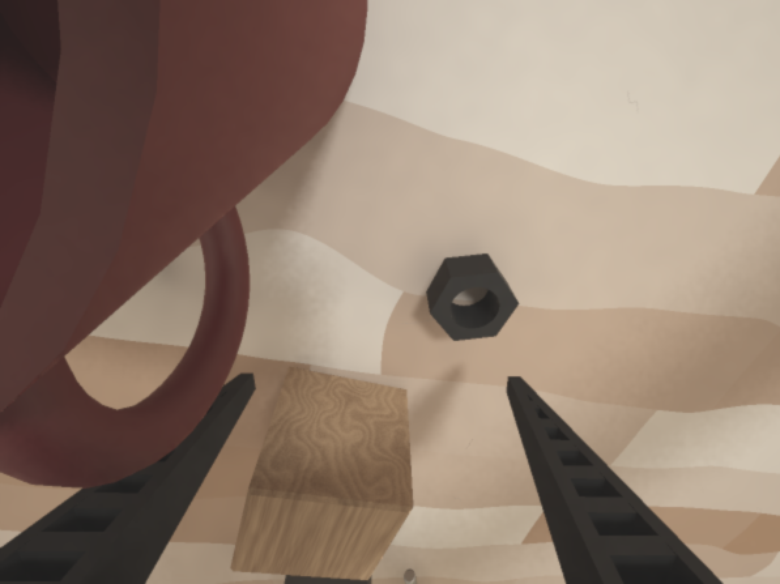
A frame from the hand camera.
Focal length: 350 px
By my estimate, the cube at column 328, row 480 is 107 mm from the camera.
To reach the nut, the hand has to go right.
The arm's lateral step to align the jaws with the surface at column 614, row 98 is 67 mm right.
Of the mug and the surface at column 717, row 234, the manipulator's fingertips sit nearer to the mug.
For the jaws to reach the surface at column 271, row 284, they need to travel 39 mm left, 26 mm up and 19 mm forward.
The cube at column 328, row 480 lies to the gripper's left.
